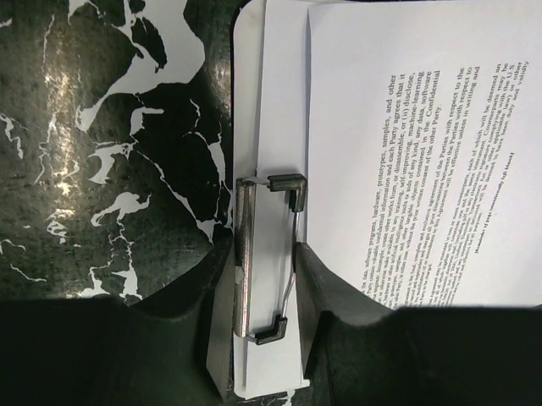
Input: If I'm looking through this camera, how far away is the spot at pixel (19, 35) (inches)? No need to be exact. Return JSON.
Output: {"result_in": 4}
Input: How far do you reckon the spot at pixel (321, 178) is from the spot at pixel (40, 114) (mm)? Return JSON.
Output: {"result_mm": 103}
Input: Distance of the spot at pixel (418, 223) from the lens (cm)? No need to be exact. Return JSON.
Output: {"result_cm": 17}
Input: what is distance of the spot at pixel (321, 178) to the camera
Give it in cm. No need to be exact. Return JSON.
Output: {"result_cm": 14}
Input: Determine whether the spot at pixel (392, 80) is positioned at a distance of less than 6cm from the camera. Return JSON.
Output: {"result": false}
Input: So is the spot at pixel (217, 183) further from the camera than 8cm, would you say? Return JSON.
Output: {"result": true}
